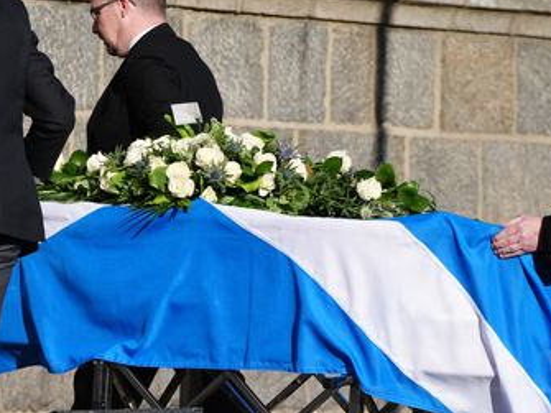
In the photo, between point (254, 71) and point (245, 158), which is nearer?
point (245, 158)

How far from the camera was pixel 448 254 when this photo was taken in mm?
14918

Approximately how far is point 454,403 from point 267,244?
26.6 inches

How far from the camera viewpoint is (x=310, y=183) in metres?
15.5

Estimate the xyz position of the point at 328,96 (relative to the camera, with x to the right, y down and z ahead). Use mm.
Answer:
(232, -486, 23707)

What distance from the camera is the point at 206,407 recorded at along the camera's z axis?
17.2 meters

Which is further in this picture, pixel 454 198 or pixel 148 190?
pixel 454 198

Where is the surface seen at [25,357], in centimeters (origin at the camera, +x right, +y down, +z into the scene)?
(-73, 44, 1565)

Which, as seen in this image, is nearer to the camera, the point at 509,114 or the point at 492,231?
the point at 492,231

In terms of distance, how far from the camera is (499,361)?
14.7 metres

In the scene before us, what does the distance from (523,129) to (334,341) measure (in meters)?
10.5

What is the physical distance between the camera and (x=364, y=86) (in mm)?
23958

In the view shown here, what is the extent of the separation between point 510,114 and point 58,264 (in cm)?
983

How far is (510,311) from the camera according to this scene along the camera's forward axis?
14.7 metres

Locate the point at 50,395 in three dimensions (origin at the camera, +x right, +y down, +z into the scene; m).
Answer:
(-0.91, 0.77, 21.77)

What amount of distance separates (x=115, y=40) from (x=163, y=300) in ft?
7.28

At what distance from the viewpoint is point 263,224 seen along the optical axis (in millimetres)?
14844

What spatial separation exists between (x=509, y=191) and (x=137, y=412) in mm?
10814

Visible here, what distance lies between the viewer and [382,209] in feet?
50.8

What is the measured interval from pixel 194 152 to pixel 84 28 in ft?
22.7

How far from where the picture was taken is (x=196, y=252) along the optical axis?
14.8 m
